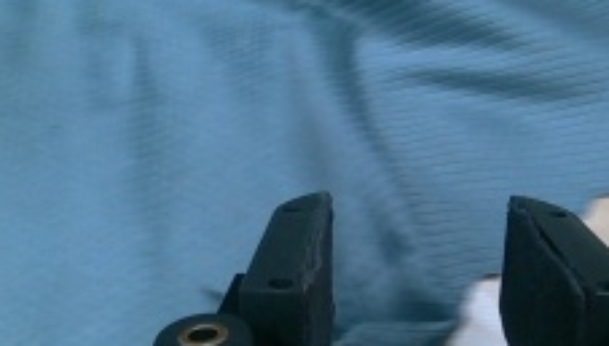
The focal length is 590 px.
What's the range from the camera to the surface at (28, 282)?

14.8 cm

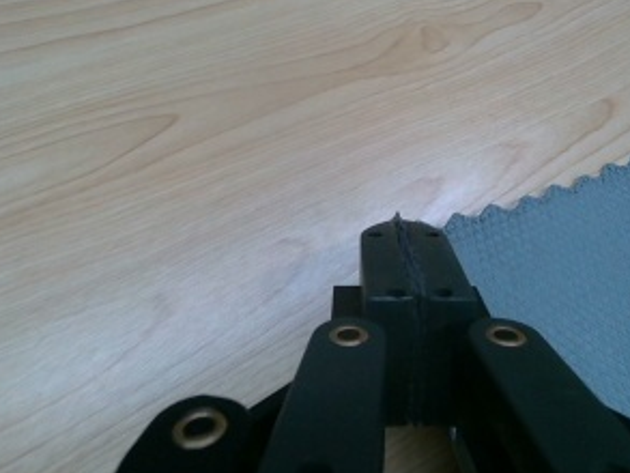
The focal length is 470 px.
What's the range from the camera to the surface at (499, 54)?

18.3 cm

